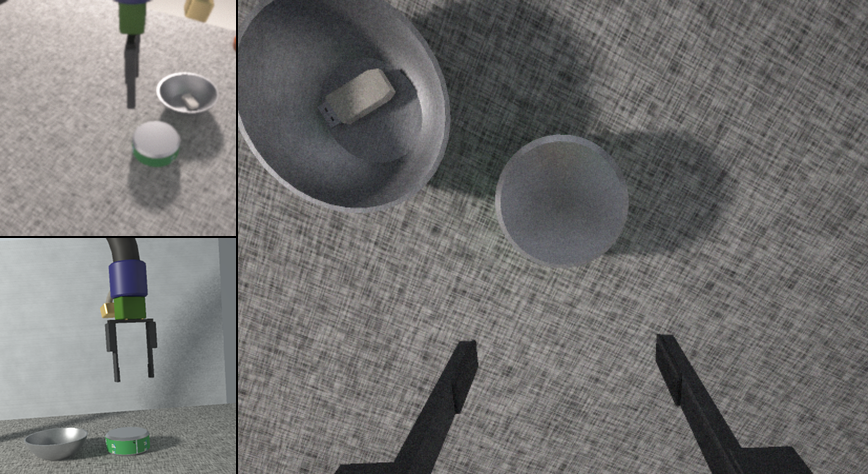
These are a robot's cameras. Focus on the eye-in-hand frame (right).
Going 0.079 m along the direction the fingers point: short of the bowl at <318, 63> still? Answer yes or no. yes
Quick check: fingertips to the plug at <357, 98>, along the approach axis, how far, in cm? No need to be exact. I'd say 13 cm.
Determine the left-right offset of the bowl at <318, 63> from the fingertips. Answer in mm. That's 151 mm left.
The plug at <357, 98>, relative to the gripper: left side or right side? Easy: left.
